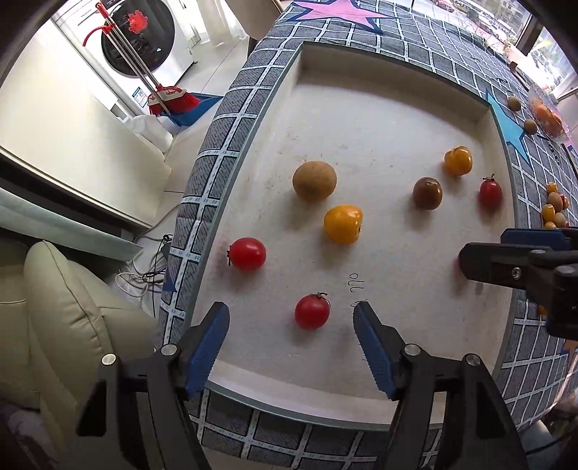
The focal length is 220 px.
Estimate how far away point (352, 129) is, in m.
0.160
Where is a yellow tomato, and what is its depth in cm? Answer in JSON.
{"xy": [342, 222], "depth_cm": 12.5}
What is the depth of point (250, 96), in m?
0.178
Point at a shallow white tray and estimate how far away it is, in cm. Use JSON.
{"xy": [374, 116], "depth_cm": 16.2}
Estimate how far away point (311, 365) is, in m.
0.130
